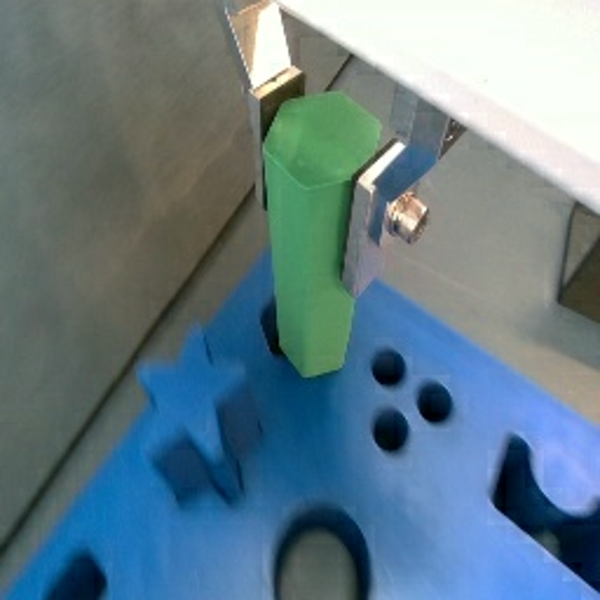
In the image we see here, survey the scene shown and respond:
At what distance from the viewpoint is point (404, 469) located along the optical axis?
0.568 feet

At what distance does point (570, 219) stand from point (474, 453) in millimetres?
224

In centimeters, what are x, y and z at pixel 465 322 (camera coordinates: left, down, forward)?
(-12.6, 1.1, 26.7)

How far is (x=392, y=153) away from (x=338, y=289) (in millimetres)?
56

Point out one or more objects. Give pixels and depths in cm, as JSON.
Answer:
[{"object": "blue star-shaped peg", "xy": [202, 418], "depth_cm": 13.4}]

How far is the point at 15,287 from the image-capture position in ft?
0.71

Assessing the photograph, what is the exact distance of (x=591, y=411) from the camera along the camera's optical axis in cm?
23.4

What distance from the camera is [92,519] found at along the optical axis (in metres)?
0.17

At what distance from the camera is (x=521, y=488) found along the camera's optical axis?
0.597 ft

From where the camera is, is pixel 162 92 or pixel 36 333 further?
pixel 162 92

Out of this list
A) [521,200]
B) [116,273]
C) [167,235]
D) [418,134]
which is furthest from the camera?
[521,200]

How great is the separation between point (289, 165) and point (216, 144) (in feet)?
0.66

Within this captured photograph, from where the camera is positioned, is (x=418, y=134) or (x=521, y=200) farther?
(x=521, y=200)

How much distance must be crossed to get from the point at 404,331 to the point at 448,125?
0.400 ft

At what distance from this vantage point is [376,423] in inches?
7.47

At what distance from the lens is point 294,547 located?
0.655 ft

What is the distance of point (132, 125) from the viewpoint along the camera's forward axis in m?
0.26

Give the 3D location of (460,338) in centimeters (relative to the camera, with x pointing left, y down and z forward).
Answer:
(-9.3, 1.5, 20.3)
